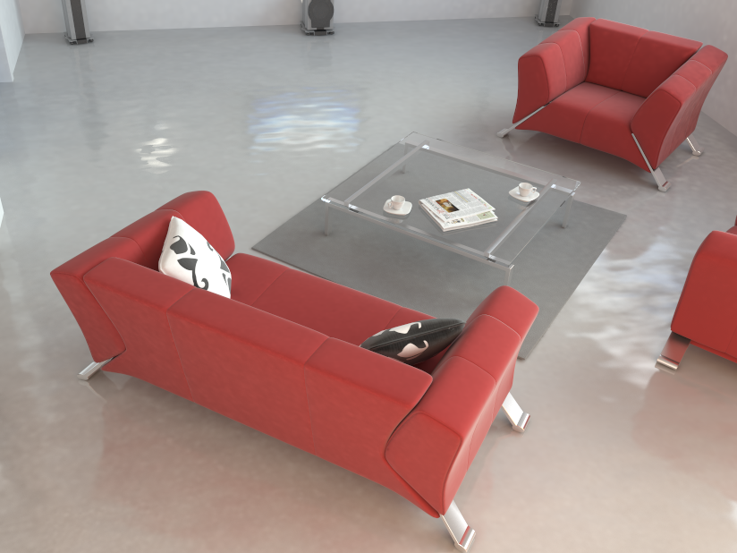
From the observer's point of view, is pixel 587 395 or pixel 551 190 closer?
pixel 587 395

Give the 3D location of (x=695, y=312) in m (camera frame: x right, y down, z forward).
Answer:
(1.56, 0.17, 3.87)

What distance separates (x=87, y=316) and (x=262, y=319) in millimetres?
844

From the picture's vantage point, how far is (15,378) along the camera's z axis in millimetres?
3611

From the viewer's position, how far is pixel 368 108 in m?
6.31

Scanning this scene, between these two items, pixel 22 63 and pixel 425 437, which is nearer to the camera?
pixel 425 437

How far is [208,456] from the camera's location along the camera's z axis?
3.31 m

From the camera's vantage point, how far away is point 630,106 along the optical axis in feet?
18.5

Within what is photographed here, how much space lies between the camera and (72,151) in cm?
546

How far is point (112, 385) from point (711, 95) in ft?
17.2

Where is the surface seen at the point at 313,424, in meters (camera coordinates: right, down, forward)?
(-0.21, 0.56, 2.97)

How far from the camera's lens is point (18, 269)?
4.30 m

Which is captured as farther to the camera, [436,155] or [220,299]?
[436,155]

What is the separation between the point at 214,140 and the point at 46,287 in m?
1.95

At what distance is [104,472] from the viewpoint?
3201 mm

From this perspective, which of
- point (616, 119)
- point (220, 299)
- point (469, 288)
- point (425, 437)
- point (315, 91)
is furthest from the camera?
point (315, 91)

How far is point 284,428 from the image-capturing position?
3.10 meters

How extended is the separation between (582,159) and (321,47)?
2853 millimetres

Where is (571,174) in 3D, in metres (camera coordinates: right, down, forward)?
(1.41, -0.70, 5.58)

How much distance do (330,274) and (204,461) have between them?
1466 millimetres

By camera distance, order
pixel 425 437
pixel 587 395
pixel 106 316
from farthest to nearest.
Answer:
pixel 587 395 > pixel 106 316 > pixel 425 437

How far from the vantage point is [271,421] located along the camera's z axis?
3107 mm

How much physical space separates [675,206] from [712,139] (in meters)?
1.22
